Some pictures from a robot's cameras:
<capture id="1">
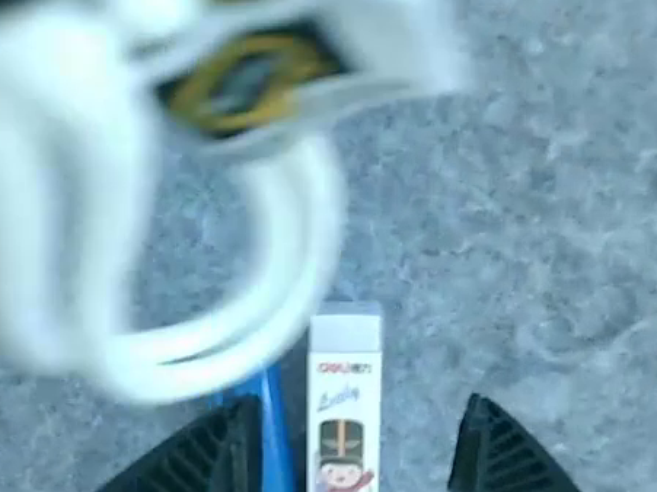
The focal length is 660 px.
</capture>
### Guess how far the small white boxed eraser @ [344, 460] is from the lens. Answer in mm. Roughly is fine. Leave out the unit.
139

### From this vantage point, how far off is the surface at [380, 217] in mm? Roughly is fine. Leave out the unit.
154

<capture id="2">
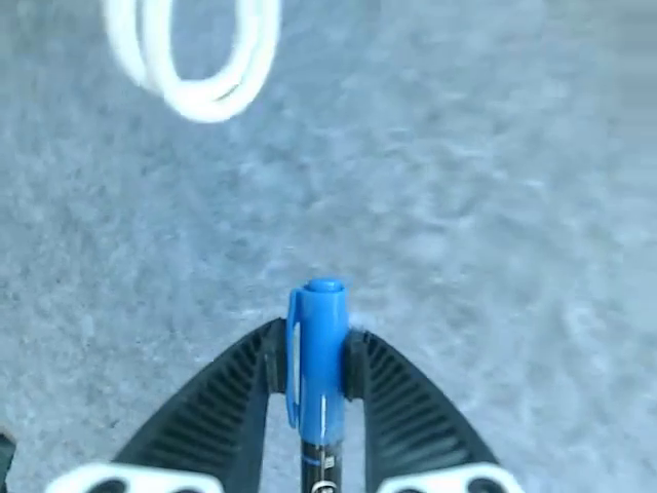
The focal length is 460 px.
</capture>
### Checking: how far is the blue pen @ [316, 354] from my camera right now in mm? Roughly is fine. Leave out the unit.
120

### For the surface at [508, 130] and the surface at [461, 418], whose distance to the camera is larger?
surface at [508, 130]

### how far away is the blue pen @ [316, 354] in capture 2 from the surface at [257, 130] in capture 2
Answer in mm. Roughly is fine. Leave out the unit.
104

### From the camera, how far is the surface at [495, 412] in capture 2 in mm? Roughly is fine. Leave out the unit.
195

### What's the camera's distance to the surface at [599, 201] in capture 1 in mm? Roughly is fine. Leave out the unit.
154

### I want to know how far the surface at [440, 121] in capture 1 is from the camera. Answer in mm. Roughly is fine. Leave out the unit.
152

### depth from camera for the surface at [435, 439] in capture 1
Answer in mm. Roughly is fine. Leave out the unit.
158

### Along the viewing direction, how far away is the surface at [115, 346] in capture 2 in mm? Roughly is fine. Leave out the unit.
190

